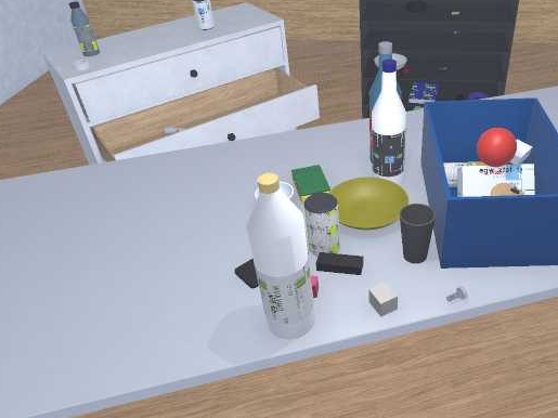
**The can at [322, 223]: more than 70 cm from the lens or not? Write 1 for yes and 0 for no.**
1

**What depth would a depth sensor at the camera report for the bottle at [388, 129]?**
112.5 cm

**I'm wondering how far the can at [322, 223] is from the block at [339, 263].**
8.7 cm

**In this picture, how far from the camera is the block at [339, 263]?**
102.2 cm

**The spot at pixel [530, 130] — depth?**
118.2 cm

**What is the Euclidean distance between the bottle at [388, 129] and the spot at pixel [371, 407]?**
91.0 cm

